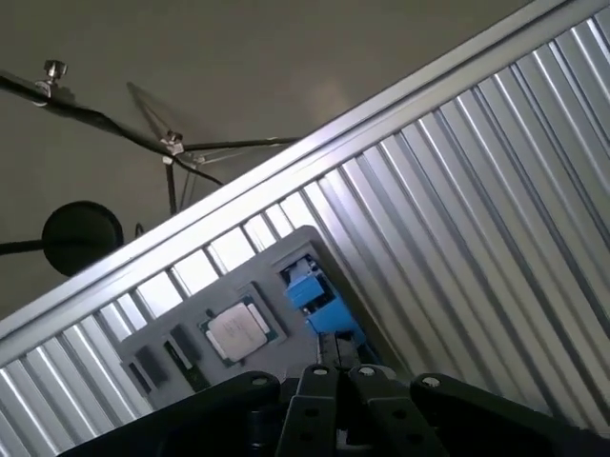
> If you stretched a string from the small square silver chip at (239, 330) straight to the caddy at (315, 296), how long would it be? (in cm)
Around 16.7 centimeters.
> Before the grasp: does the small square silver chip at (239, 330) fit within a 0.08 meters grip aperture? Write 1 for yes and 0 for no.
1
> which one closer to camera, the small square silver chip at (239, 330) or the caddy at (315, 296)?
That would be the caddy.
